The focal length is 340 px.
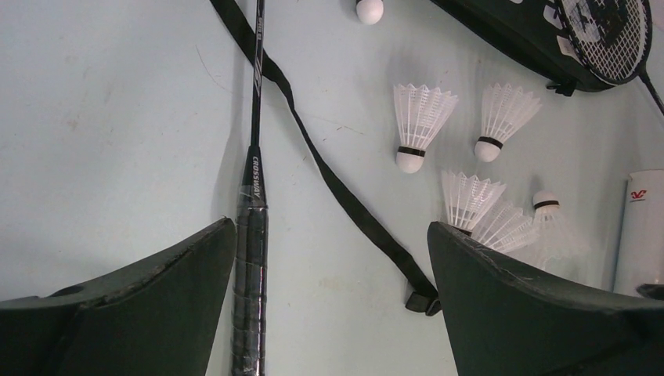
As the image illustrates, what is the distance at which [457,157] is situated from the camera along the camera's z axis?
0.37m

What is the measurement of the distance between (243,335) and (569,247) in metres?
0.42

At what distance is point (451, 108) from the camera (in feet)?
1.03

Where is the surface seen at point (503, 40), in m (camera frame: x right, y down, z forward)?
(0.201, -0.177, 0.397)

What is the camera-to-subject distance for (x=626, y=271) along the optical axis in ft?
1.56

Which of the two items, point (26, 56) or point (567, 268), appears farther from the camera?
point (567, 268)

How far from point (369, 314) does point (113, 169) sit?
0.24m

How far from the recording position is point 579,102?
0.47m

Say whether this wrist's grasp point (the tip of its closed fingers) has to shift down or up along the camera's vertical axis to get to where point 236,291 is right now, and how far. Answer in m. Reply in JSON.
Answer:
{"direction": "down", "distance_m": 0.061}

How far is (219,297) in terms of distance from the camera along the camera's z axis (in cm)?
13.1

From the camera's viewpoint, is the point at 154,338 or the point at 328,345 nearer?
the point at 154,338

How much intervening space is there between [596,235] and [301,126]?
437 millimetres

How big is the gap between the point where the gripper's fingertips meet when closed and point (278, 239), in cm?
14.3

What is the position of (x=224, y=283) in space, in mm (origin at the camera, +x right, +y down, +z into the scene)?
(-45, 39, 137)

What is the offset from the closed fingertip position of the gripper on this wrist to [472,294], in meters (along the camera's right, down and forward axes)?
(0.044, 0.014, -0.048)

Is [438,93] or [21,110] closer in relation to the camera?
[21,110]

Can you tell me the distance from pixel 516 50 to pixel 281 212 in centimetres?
34.7

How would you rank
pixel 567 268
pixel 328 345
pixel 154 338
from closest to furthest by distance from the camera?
pixel 154 338, pixel 328 345, pixel 567 268

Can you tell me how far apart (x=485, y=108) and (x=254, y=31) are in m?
0.25

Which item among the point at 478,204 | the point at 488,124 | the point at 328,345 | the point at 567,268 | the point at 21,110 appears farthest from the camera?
the point at 567,268

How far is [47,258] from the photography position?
0.22 m

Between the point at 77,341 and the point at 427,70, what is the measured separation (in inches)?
14.65

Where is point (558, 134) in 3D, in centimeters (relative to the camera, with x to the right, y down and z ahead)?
(30.0, -7.3, 44.6)

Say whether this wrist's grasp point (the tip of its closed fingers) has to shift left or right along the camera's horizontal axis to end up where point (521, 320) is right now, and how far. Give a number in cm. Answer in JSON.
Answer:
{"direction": "right", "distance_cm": 4.5}

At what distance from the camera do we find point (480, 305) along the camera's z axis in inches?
3.80

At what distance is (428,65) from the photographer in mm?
365

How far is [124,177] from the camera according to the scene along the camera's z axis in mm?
242
